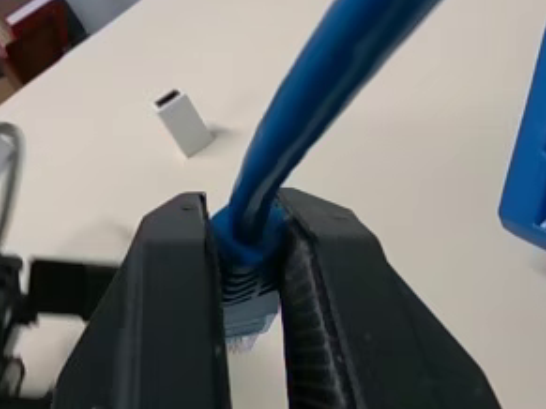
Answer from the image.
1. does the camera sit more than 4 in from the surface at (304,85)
nope
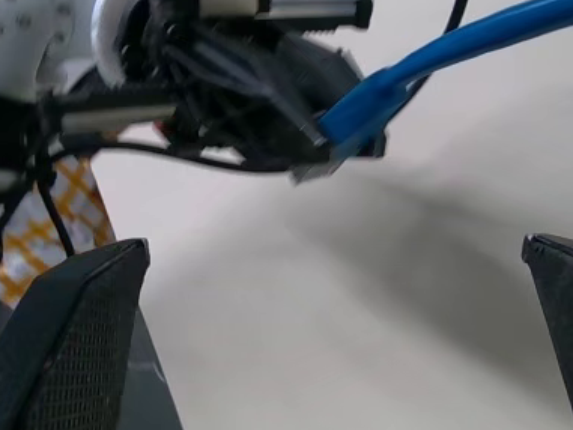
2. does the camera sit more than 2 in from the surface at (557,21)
yep
